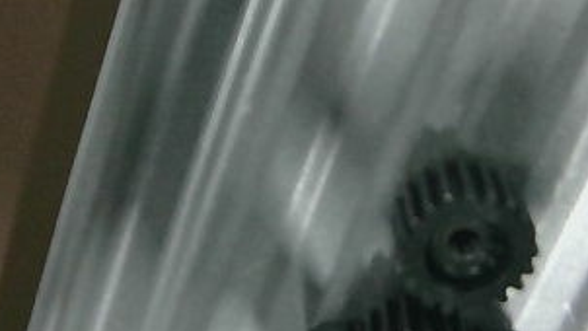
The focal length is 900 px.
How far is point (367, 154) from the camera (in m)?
0.14
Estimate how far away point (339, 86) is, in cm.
13.8
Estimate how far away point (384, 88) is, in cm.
13.8
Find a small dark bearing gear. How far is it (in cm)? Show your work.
Position in the image: (466, 244)
Endpoints: (464, 154), (464, 308)
Apparent span = 308 - 154 = 154 px
Real span ~ 2.3 cm
Distance = focal length * real span / apparent span = 900 * 2.3 / 154 = 13.4 cm
